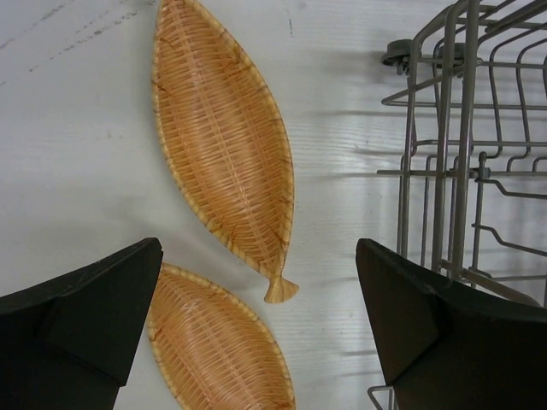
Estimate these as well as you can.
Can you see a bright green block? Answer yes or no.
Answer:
no
Give me the range from the camera to the spot at column 477, row 395. Measure in cm.
Answer:
About 6.9 cm.
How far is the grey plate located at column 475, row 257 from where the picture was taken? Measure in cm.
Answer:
I don't see the grey plate anywhere in the frame.
